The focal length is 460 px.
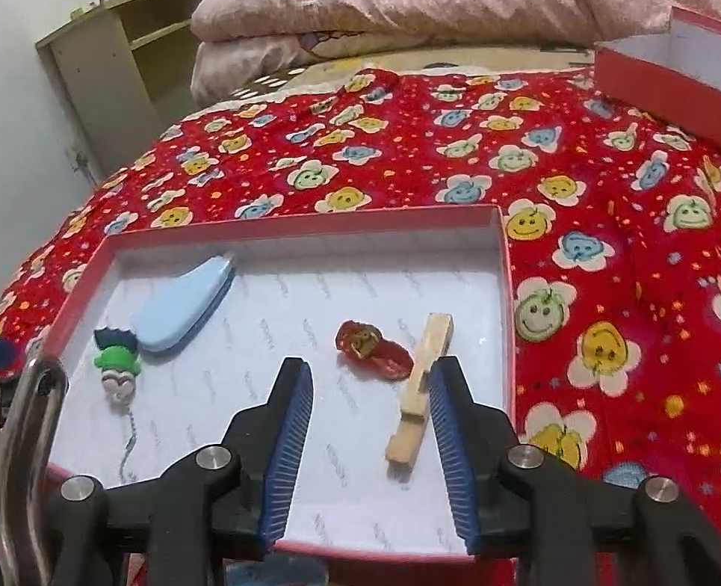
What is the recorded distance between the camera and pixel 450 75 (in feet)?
1.605

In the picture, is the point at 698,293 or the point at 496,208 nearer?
the point at 698,293

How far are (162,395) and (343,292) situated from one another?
12.2 cm

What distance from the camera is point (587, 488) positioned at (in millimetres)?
70

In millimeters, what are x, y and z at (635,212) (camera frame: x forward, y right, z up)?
(249, 172, 47)

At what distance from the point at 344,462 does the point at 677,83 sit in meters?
0.384

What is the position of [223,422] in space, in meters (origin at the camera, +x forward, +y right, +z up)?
(0.227, -0.071, -0.068)

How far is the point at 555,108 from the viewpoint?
378 millimetres

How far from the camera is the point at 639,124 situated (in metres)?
0.321

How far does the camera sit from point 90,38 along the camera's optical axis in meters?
1.089

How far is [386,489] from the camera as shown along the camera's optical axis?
0.617 ft

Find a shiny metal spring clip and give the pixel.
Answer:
(0,454)

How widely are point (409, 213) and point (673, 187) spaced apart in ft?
0.577

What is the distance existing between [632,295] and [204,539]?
0.230 metres

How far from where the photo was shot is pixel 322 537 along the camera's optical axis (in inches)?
7.13

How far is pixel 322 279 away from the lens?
10.73 inches

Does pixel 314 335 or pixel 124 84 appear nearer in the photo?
pixel 314 335
